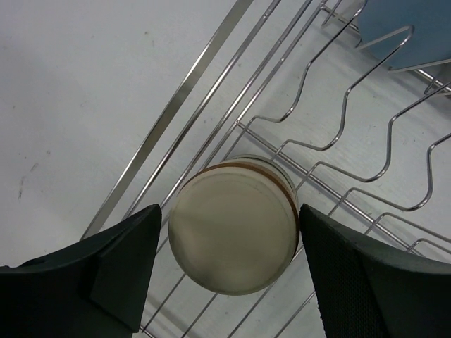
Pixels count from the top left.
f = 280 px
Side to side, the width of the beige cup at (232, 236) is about 6.5 cm.
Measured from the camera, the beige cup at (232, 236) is 13.3 cm away.
